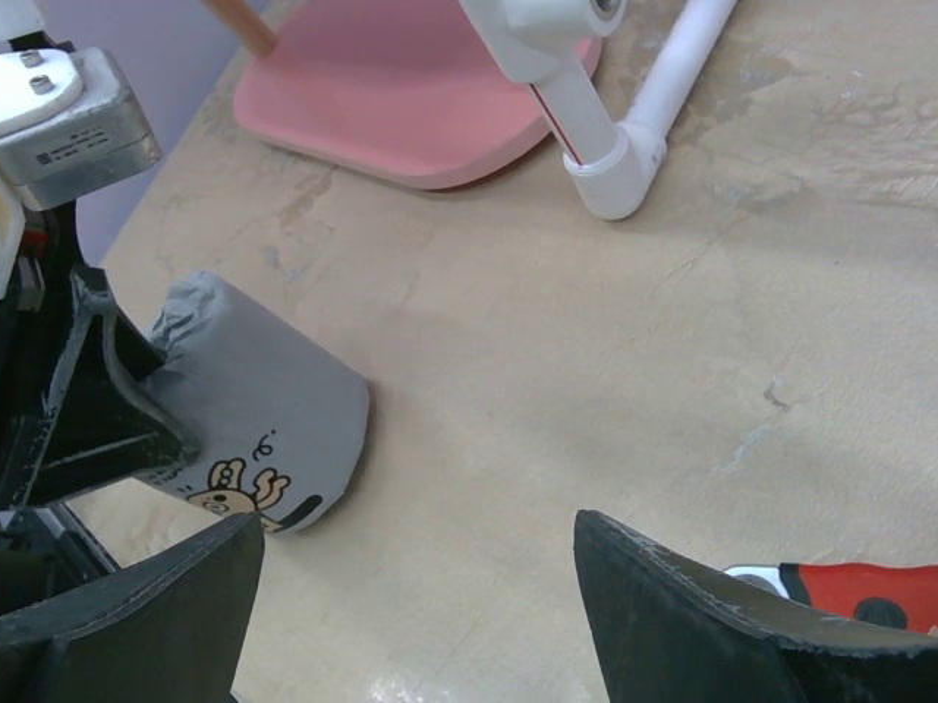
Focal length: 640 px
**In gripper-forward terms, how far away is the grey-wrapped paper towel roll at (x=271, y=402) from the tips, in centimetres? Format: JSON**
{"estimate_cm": 13.6}

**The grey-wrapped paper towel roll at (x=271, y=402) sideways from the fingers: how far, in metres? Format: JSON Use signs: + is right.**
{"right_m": -0.071}

